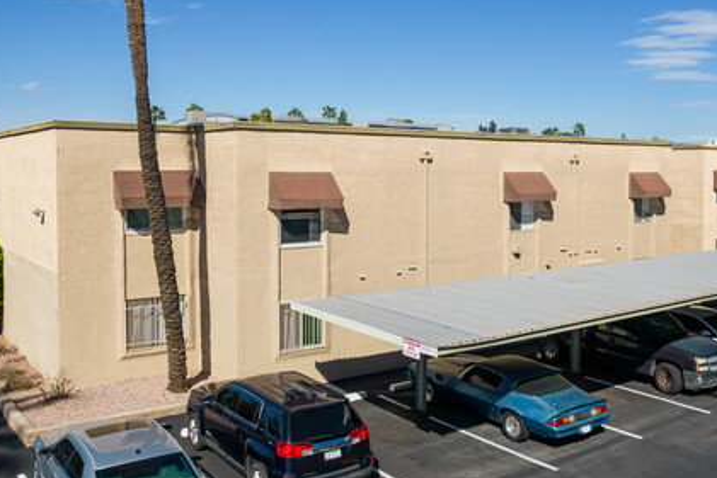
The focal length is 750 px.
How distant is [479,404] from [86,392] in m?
9.72

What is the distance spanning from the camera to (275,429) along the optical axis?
40.1 feet

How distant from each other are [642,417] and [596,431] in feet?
5.14

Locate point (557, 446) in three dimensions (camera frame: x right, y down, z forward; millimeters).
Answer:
(3981, 4161, 14626)

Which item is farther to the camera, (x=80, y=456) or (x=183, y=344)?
(x=183, y=344)

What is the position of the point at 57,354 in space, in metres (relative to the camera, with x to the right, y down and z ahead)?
(-7.36, 2.86, 19.22)

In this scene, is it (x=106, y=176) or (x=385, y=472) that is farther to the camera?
(x=106, y=176)

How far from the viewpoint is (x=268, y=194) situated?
748 inches

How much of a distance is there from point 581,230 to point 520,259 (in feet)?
10.2

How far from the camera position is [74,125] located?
1897cm

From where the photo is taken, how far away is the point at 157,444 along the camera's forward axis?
1117cm

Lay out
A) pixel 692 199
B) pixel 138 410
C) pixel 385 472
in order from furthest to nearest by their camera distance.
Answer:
pixel 692 199
pixel 138 410
pixel 385 472

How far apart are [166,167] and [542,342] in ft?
37.5

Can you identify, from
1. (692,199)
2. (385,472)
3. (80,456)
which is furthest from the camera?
(692,199)

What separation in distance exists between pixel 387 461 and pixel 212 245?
822cm

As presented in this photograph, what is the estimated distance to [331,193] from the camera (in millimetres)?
19299

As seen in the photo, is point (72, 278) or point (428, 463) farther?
point (72, 278)

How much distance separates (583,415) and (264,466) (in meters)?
6.41

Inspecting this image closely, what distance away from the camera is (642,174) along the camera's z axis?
2699 centimetres

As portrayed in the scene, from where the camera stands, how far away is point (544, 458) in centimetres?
1405

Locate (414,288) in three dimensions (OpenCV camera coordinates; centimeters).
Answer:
(148, 130, 1957)

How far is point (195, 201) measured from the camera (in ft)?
65.3

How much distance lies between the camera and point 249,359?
18894mm
